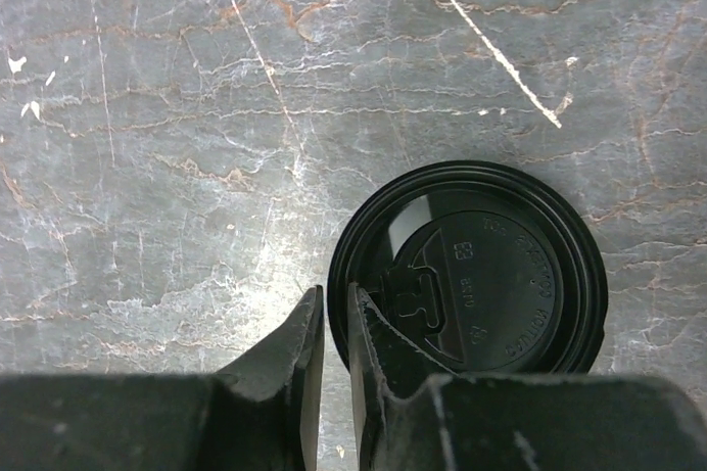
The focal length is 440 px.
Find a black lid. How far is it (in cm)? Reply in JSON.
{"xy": [467, 247], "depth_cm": 16.1}
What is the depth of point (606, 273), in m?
0.160
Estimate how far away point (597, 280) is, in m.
0.147
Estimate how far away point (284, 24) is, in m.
0.185
